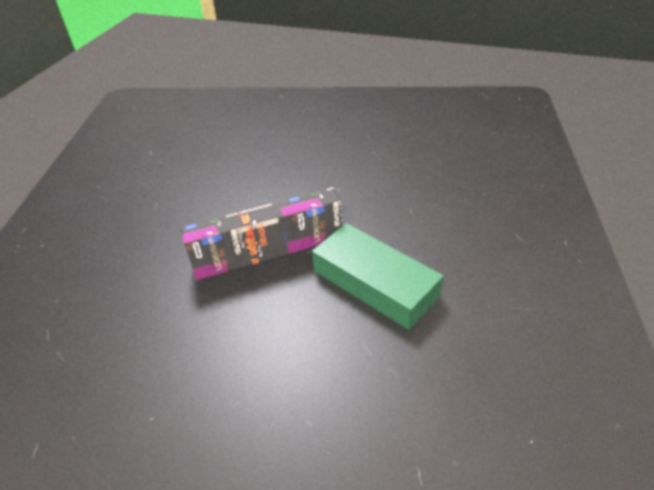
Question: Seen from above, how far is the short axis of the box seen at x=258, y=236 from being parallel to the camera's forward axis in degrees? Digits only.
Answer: 20

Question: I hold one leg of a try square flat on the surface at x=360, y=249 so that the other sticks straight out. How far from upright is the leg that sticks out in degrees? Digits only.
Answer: 0

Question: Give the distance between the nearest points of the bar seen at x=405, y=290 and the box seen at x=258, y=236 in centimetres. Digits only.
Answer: 0.5

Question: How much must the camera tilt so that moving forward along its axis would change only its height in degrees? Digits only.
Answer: 46

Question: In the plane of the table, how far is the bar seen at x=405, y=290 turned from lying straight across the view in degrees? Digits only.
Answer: 42

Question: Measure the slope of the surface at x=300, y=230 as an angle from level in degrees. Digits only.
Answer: 90

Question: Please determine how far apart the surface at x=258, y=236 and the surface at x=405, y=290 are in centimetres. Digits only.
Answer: 8.9

